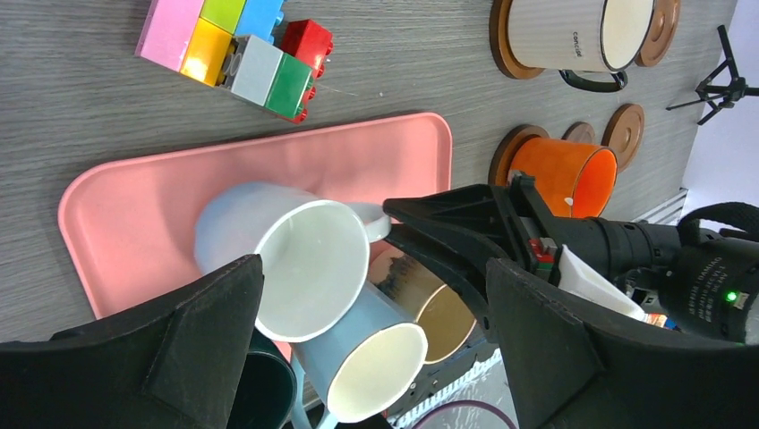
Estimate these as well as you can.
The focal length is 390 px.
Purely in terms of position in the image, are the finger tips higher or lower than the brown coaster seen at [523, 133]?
lower

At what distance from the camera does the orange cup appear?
15.1 inches

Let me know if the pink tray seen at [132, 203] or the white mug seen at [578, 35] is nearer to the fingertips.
the pink tray

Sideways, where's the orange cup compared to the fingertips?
right by 7.7 inches

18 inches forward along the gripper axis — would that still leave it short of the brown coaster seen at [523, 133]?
no

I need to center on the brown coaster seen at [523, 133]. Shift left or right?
right

